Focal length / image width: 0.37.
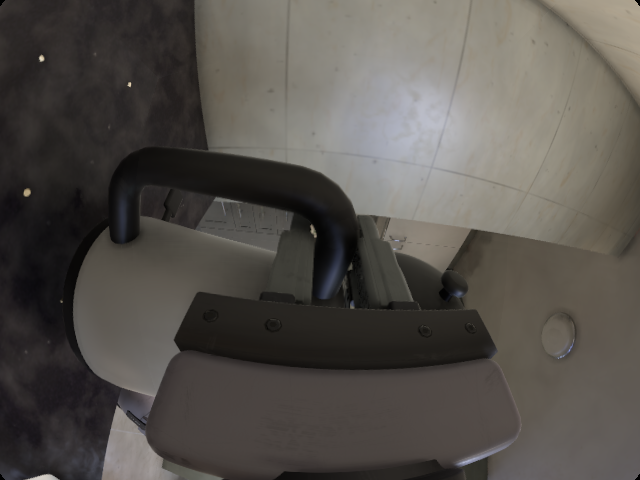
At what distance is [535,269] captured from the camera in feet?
4.043

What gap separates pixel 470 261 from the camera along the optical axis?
216.7cm

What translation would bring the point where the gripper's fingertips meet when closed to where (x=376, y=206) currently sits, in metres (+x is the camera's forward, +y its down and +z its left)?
(0.374, -0.070, -0.120)

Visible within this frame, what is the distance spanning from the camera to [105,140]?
0.182m

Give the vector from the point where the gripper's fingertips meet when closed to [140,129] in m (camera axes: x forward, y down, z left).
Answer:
(0.086, -0.147, 0.255)

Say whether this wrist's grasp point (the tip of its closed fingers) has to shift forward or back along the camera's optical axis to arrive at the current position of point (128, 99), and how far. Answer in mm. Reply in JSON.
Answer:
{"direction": "forward", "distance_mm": 45}

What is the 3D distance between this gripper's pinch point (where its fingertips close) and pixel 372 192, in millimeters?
377

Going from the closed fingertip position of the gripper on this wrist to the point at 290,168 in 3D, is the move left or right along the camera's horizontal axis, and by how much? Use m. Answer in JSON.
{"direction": "left", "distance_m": 0.021}

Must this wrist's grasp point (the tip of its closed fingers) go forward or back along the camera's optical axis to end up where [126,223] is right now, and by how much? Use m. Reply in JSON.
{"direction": "back", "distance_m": 0.039}

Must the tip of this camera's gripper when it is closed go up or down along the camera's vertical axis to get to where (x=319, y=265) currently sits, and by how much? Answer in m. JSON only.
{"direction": "down", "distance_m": 0.020}

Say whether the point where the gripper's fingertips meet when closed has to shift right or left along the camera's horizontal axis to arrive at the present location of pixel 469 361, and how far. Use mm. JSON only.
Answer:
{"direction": "right", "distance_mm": 36}

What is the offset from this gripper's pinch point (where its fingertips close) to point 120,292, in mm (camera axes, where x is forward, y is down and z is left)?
(-50, 36, 124)

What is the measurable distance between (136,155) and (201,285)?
0.081m

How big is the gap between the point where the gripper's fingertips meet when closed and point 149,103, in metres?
0.326

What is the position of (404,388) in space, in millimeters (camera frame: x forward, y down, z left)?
(46, 34, -20)

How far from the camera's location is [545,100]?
27.4cm

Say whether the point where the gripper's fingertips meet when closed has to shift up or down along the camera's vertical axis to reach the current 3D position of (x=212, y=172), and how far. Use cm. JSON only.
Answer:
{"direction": "up", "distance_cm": 2.5}

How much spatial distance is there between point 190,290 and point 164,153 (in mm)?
75

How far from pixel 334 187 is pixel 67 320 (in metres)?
0.192

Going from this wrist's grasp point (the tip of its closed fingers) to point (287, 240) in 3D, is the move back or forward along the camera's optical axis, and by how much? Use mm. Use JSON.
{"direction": "back", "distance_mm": 42}
